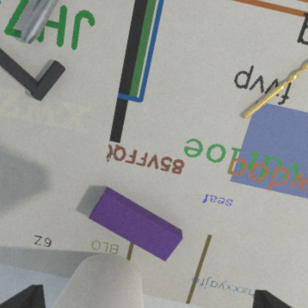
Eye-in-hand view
**Question:** which closer to fingertip, the plug at (42, 9) or the block at (136, 223)
**Answer:** The block.

**Question:** To grab the drill bit, do I steer left or right?
**Answer:** Right.

**Question:** Along the approach direction, how far must the gripper still advance to reach the hex key at (9, 62)?
**Answer:** About 11.9 cm.

**Question:** Give me the in-plane correction for aiming the gripper at the hex key at (9, 62).
**Answer:** 8.6 cm to the left / 7.7 cm up.

**Question:** how far in front of the tool tip is the drill bit, along the approach
**Answer:** About 11.8 cm.

